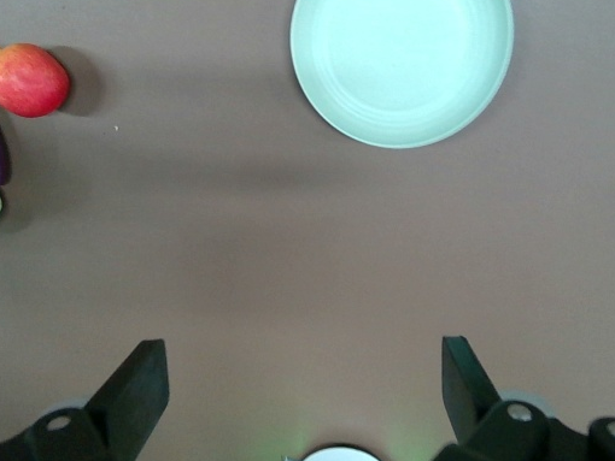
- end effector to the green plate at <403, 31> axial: 13.8 in.
